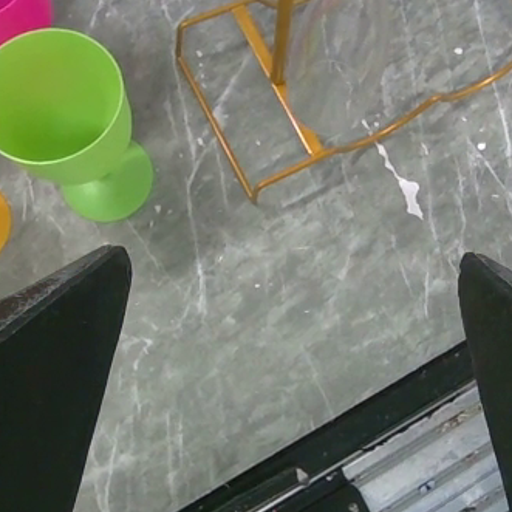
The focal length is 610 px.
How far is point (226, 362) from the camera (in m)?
0.468
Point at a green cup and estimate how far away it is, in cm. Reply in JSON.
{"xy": [48, 98], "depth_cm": 39.5}
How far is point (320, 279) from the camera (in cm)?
49.3
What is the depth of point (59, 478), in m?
0.109
